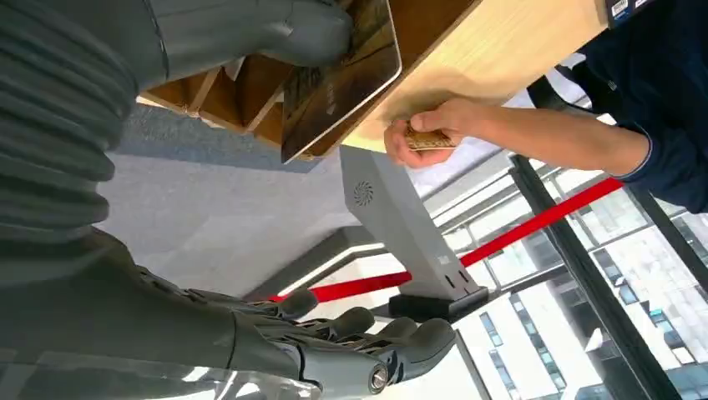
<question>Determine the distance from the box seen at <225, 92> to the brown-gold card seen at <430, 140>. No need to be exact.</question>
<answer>It comes to 31 cm.</answer>
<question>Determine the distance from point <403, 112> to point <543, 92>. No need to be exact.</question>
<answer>It comes to 46 cm.</answer>
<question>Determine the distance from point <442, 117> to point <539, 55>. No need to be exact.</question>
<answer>It comes to 14 cm.</answer>
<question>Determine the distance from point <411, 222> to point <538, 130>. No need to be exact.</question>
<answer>It comes to 83 cm.</answer>
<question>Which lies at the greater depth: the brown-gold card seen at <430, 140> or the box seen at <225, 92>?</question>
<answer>Looks like the brown-gold card.</answer>
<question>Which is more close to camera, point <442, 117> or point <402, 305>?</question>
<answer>Point <442, 117> is nearer.</answer>
